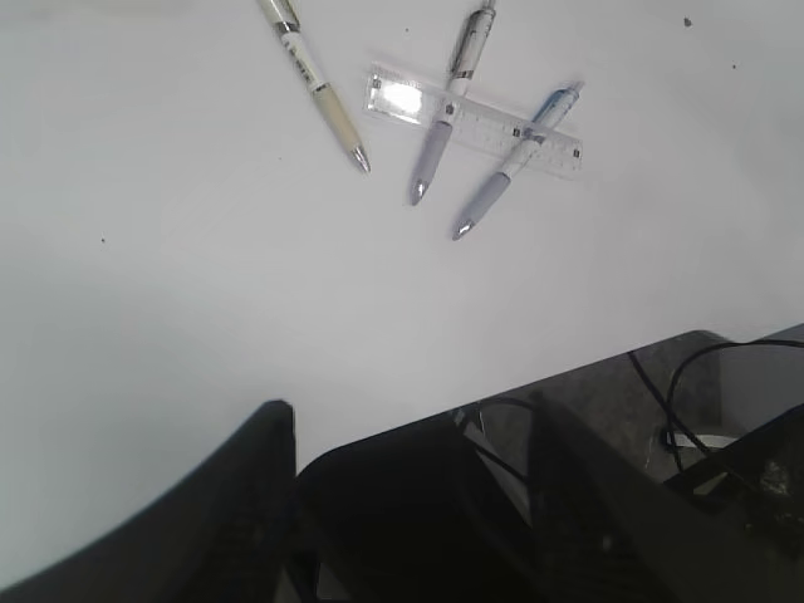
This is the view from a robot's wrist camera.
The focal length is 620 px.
left or right to line up w/ the pen at (292, 38)? Answer in a sentence. -> For alignment with the pen at (292, 38), the direction of travel is left.
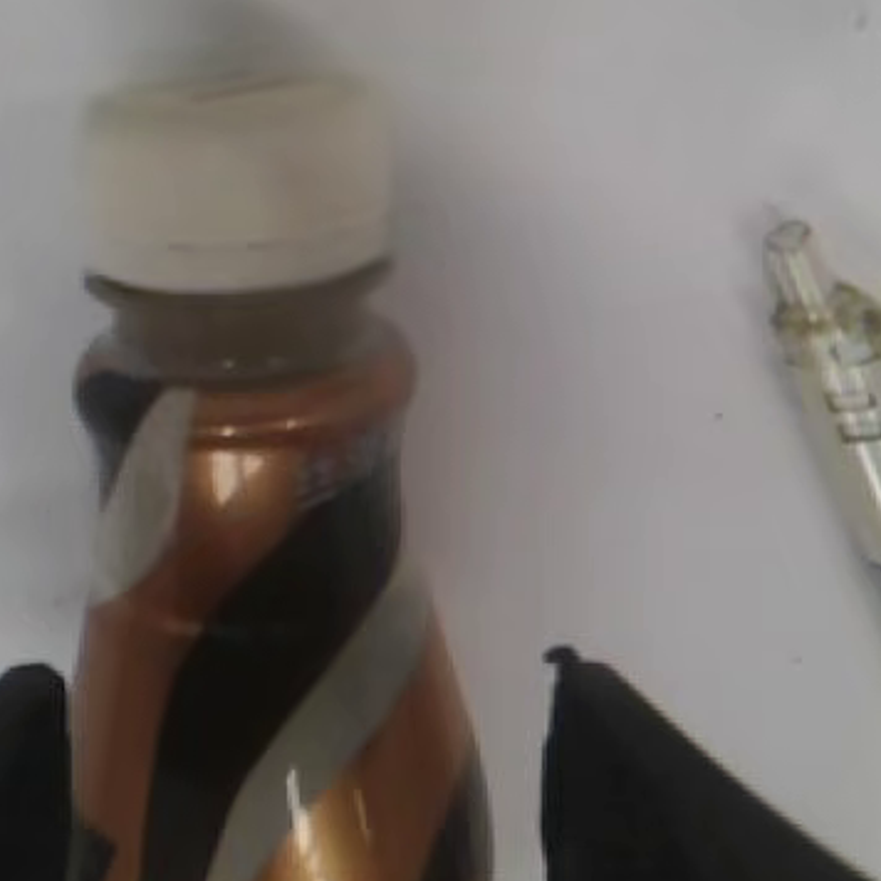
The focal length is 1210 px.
left or right to line up w/ the pen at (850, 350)? Answer in a sentence. -> For alignment with the pen, the direction of travel is right.
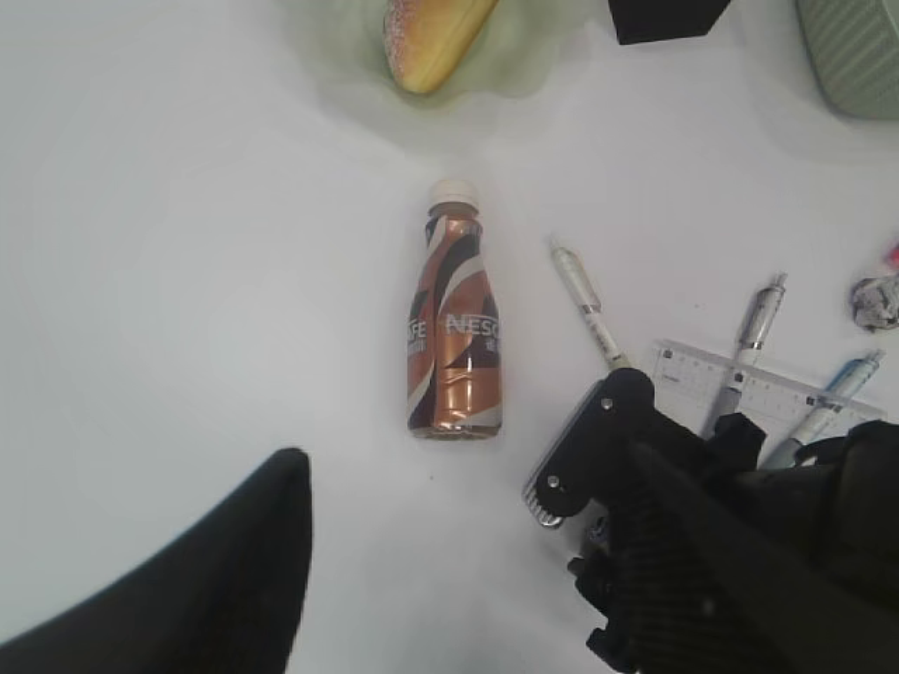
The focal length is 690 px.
left or right to line up w/ the pen at (857, 372)? Answer in a sentence. -> For alignment with the pen at (857, 372), the direction of travel is right.
